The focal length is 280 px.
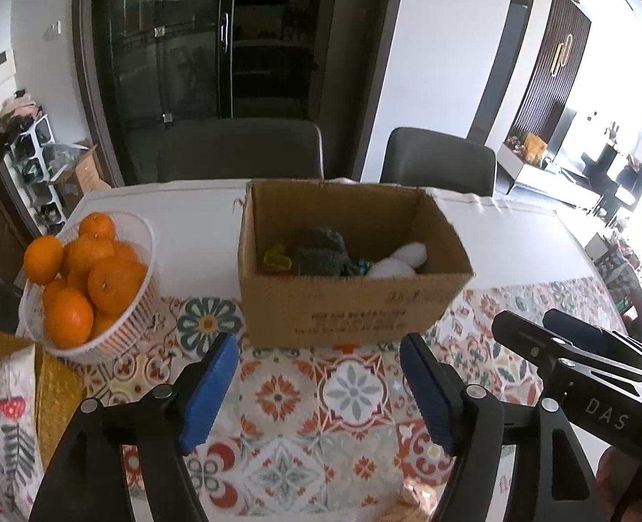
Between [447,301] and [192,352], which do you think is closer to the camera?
[447,301]

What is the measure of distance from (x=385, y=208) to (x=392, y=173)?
0.324 meters

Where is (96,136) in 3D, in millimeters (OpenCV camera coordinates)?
(-1246, -702, 1046)

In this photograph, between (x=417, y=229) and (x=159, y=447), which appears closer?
(x=159, y=447)

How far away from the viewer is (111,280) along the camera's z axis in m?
0.244

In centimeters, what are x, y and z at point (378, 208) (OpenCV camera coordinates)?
(7.6, -6.9, 35.8)

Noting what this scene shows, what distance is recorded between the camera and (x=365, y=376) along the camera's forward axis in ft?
1.075

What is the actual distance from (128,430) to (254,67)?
3238 millimetres

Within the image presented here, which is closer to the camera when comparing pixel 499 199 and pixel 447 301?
pixel 447 301

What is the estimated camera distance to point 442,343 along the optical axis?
0.367m

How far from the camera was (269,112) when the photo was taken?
2.424 meters

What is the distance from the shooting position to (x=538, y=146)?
1.814 meters

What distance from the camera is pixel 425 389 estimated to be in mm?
86

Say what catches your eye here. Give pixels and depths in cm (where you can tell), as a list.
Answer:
- grey-green knitted toy [320,252]: 33.9 cm
- printed bag [11,432]
- white plush [402,255]: 35.6 cm
- open cardboard box [354,315]: 28.1 cm

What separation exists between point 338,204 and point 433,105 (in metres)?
1.273

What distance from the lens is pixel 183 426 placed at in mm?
63

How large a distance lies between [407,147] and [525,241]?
0.385m

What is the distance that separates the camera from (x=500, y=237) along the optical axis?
21.75 inches
